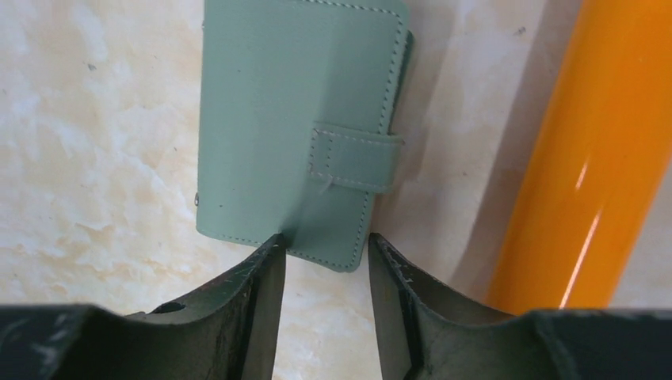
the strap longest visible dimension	3.1 centimeters
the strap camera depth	12.1 centimeters
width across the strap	2.0 centimeters
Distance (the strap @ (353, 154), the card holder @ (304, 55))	3.8 centimeters
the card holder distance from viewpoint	11.7 centimeters
